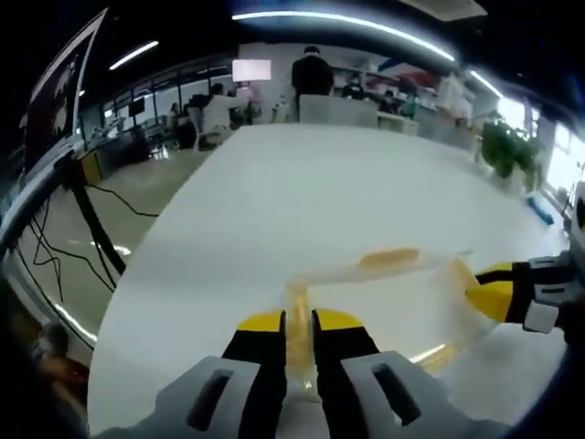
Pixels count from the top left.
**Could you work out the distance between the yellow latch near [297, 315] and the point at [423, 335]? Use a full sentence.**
The yellow latch near [297, 315] and the point at [423, 335] are 109 mm apart.

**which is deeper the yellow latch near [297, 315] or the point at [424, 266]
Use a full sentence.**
Comparing the yellow latch near [297, 315] with the point at [424, 266], the object at greater depth is the point at [424, 266].

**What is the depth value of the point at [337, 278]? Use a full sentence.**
In camera coordinates, the point at [337, 278] has a depth of 170 mm.

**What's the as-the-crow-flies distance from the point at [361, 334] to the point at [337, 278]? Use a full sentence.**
The straight-line distance between the point at [361, 334] and the point at [337, 278] is 98 mm.

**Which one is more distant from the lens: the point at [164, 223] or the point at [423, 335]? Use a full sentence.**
In this photo, of the point at [164, 223] and the point at [423, 335], the more distant one is the point at [164, 223].

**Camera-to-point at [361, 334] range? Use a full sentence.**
From the viewpoint of this photo, the point at [361, 334] is 72 mm away.

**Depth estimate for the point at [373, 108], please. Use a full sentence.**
Looking through the camera, the point at [373, 108] is about 887 mm away.

